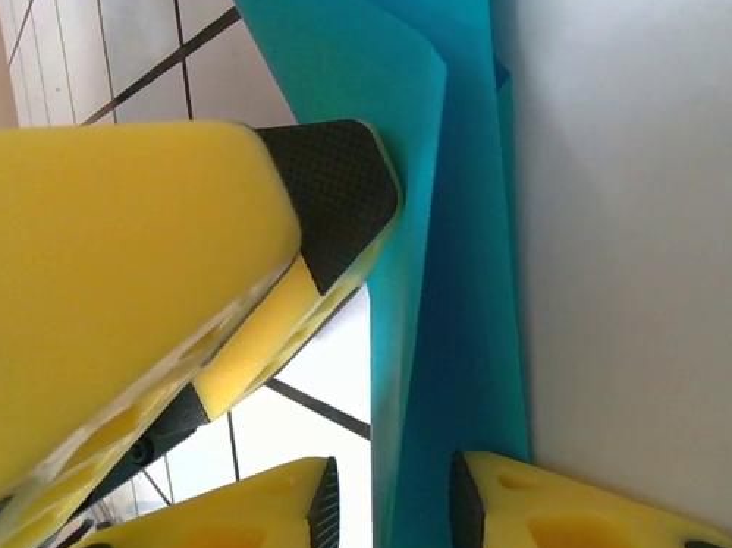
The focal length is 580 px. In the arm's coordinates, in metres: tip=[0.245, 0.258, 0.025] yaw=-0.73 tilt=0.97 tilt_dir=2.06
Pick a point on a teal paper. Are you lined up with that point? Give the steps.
Teal paper: pixel (352, 0)
Going straight down, the gripper lands at: (441, 465)
Offset right in the picture ≈ -0.011 m
Offset up in the picture ≈ 0.076 m
Picture right, in the arm's axes = (cos(yaw), sin(yaw)) = (cos(-0.73), sin(-0.73)) = (0.745, -0.667)
Picture up, in the arm's axes = (-sin(yaw), cos(yaw)) = (0.667, 0.745)
Move = offset right * picture right + offset up * picture up = -0.011 * (0.745, -0.667) + 0.076 * (0.667, 0.745) = (0.042, 0.064) m
Target = tip + move = (0.245, 0.258) + (0.042, 0.064) = (0.287, 0.322) m
Length of the move = sqrt(0.042^2 + 0.064^2) = 0.077 m
Lined up (within 0.02 m)? 0.077 >= 0.02, so no
